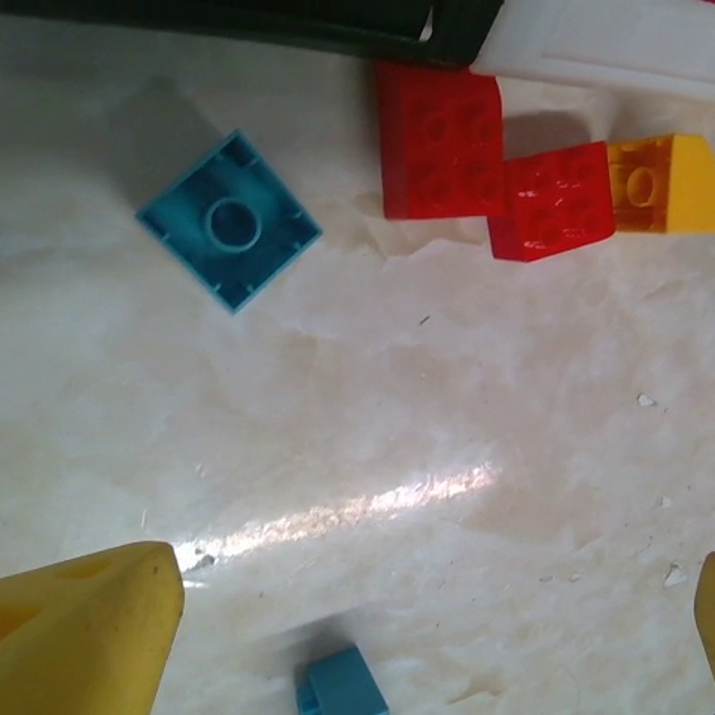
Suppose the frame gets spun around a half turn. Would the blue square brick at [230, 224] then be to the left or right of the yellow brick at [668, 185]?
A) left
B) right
B)

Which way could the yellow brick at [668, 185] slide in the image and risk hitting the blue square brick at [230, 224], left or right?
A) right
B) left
B)

